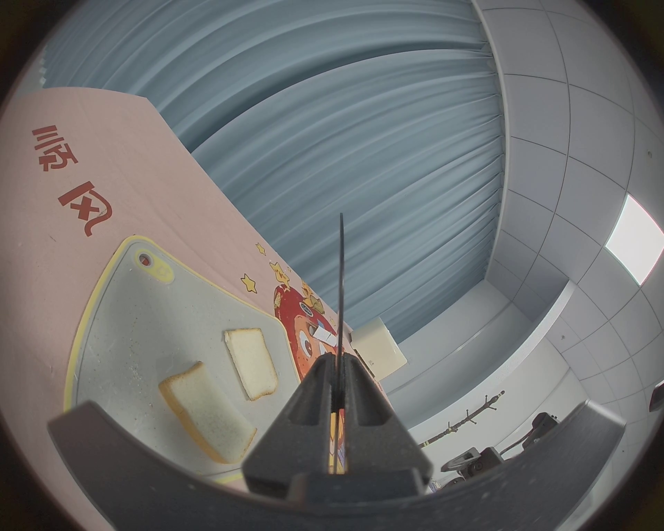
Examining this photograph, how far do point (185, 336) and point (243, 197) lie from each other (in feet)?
2.98

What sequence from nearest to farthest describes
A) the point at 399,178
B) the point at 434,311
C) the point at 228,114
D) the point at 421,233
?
the point at 228,114, the point at 399,178, the point at 421,233, the point at 434,311

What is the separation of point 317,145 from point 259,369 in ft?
3.24

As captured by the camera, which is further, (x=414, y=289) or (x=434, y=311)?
(x=434, y=311)

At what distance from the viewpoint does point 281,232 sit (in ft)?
3.31

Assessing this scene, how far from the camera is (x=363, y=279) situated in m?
1.47

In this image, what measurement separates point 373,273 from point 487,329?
234.3 cm

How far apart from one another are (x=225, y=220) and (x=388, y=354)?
711 millimetres

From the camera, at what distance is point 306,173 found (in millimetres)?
857

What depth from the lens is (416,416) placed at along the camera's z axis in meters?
1.93

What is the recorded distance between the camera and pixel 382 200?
1103mm

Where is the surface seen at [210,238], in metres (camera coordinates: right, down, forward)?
(-0.183, -0.040, 0.242)

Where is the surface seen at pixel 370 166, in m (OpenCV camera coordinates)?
(0.226, -0.570, 0.952)

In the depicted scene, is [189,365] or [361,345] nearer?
[189,365]

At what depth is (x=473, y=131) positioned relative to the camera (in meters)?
0.97

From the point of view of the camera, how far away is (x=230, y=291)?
0.22 meters

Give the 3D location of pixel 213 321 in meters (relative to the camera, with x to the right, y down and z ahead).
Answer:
(-0.123, 0.059, 0.162)

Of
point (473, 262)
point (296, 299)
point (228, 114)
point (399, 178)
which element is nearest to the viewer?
point (296, 299)

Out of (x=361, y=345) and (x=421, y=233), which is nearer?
(x=361, y=345)

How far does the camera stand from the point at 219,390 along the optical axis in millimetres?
109

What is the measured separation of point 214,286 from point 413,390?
3.02 m

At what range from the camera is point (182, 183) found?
8.95 inches

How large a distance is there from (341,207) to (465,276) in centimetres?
222.7
